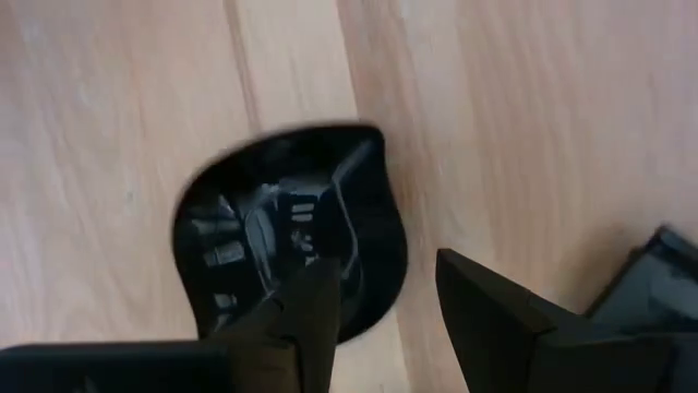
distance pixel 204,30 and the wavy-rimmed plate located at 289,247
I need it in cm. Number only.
10.0
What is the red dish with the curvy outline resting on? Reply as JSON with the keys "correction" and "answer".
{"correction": "The dish with the curvy outline is black, not red.", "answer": "a wooden surface"}
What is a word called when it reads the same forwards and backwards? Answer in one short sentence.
It is called a palindrome.
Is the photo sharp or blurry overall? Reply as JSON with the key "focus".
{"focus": "blurry"}
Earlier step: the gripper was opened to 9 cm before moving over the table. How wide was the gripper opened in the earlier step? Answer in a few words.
9 cm
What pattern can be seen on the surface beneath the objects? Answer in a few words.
Light wood grain
